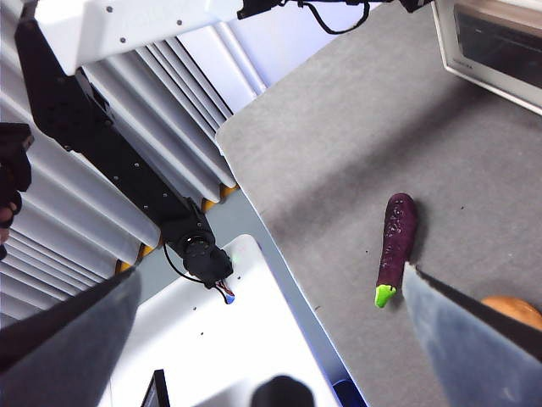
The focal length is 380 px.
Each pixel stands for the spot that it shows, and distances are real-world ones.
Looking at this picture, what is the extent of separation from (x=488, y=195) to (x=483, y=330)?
49.8 cm

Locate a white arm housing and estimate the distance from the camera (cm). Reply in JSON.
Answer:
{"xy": [127, 21], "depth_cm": 35.9}

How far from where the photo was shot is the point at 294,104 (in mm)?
839

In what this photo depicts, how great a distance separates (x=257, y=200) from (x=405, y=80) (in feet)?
1.187

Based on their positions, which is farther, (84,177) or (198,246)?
(84,177)

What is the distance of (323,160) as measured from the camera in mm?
706

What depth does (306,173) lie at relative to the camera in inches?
27.88

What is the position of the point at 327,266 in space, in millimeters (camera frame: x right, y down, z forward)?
(75, 98, 578)

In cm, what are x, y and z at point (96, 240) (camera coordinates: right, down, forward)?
(-84.8, 17.8, 179.0)

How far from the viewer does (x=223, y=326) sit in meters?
0.598

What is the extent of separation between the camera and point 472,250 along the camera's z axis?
1.625 feet

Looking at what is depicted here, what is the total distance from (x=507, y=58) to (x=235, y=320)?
54.1 centimetres

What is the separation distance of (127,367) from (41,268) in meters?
1.343

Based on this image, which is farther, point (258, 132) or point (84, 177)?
point (84, 177)

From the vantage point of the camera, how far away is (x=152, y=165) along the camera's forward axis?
1.643 ft

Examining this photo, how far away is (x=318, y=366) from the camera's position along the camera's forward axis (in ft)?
1.640

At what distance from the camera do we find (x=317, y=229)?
0.626m

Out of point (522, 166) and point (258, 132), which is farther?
point (258, 132)
